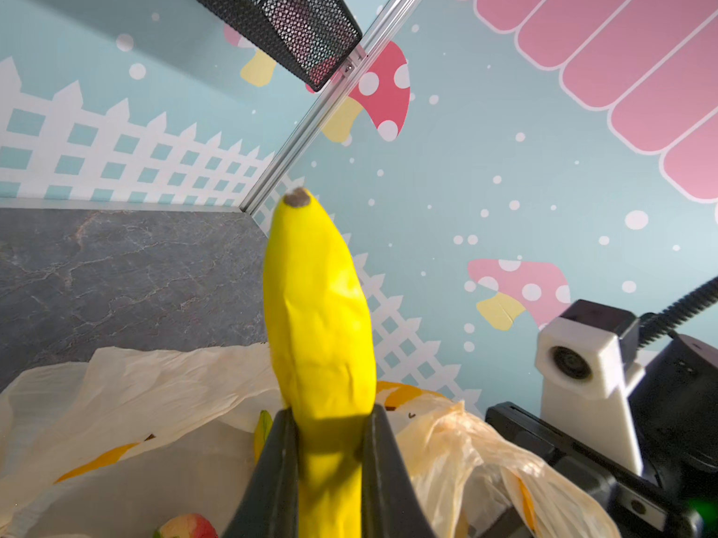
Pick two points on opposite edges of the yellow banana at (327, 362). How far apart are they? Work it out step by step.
Physical size ≈ 2.7 cm
Edge pixels: (274, 371), (374, 356)
Size in pixels = √((374 - 274)² + (371 - 356)²) = 101 px
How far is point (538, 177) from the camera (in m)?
0.590
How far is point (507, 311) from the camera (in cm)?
63.0
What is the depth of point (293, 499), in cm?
6.2
